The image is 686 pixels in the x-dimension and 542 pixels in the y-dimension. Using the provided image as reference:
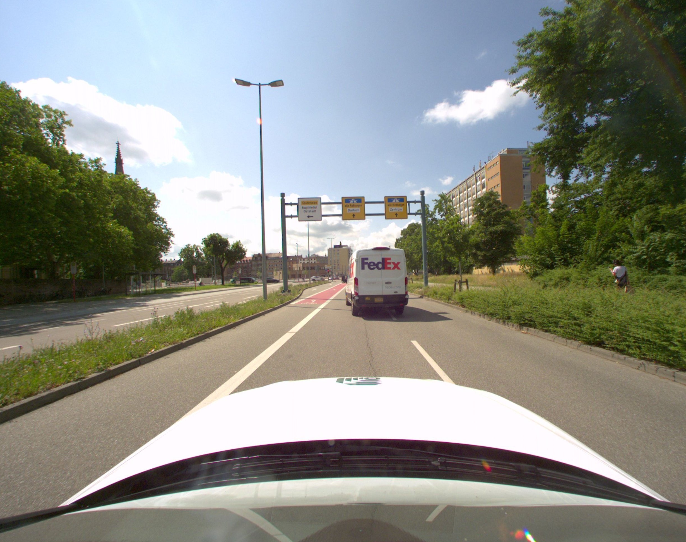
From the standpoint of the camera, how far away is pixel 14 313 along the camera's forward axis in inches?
677

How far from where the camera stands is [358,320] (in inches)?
358

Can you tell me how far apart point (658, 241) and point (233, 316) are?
15.4 metres

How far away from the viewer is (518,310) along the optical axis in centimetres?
697

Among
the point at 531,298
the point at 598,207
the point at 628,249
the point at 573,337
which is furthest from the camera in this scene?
the point at 598,207

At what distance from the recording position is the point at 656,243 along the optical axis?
9894 millimetres

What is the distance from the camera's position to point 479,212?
33497 millimetres

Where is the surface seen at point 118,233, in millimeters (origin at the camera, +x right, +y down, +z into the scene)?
(-22325, -3677, 28103)

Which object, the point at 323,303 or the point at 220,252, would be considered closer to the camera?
the point at 323,303

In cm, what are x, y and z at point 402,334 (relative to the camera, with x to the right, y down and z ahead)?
(153, 161, 688)

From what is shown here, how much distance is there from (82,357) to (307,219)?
16602mm

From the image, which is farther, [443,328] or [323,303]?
[323,303]

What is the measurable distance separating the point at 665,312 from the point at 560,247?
18.4m

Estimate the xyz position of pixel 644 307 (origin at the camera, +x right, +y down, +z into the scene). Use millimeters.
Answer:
(5235, 633, 4461)

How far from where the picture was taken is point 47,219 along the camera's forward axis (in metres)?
20.3

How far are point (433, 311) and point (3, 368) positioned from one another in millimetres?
11000

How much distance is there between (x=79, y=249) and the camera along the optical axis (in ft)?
81.3

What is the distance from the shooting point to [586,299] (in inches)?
212

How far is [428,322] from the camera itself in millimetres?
8540

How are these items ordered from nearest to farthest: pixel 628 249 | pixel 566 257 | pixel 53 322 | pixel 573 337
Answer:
pixel 573 337 < pixel 628 249 < pixel 53 322 < pixel 566 257

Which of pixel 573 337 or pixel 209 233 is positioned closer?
pixel 573 337

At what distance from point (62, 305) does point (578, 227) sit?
3893cm

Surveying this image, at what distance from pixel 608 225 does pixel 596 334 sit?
2088cm
